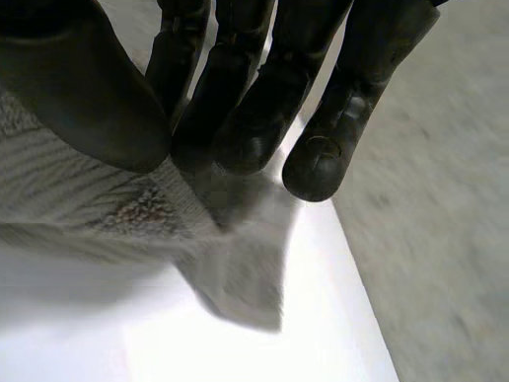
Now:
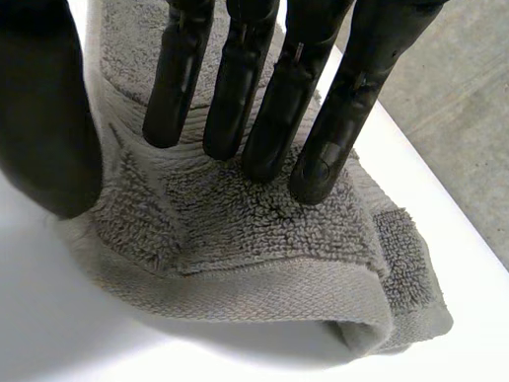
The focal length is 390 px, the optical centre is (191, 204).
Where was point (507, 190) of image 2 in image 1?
[366, 176]
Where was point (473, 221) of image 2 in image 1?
[334, 200]
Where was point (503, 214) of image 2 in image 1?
[358, 197]
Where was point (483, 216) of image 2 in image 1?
[343, 197]
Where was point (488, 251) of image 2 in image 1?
[338, 227]
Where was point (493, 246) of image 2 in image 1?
[344, 224]
